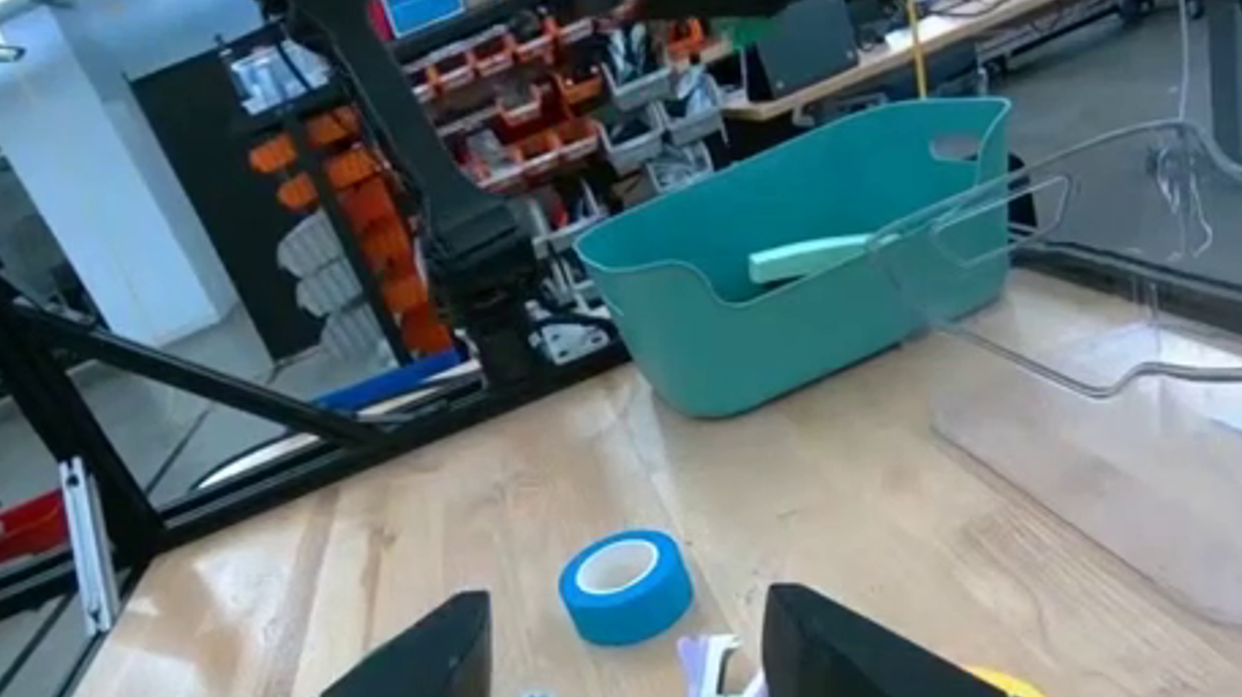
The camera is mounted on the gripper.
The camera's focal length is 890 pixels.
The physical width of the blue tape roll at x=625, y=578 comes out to 5.9 cm.
